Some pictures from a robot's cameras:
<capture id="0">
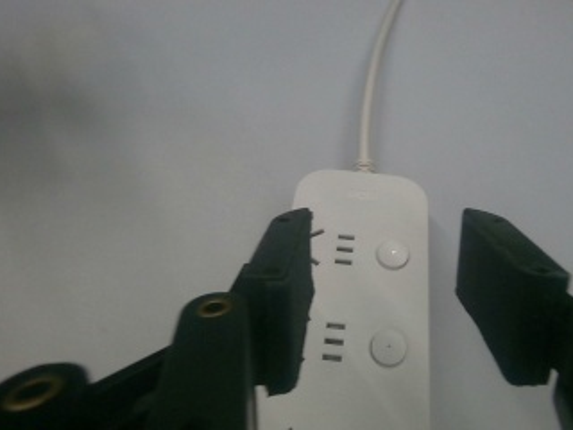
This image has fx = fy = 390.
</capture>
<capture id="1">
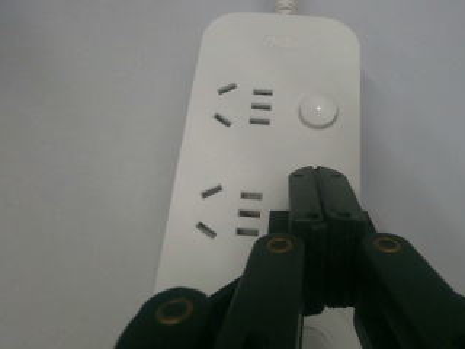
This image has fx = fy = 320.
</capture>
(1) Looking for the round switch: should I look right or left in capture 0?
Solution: right
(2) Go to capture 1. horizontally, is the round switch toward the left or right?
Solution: right
